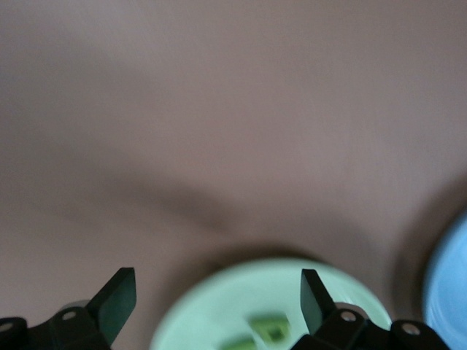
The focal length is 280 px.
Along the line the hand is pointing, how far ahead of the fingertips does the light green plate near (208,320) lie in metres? 0.059 m
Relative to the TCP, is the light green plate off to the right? nope
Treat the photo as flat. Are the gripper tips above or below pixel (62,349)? above
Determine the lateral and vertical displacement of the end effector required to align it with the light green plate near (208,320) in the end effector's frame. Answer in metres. 0.012 m left, 0.058 m down
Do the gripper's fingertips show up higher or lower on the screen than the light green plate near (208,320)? higher
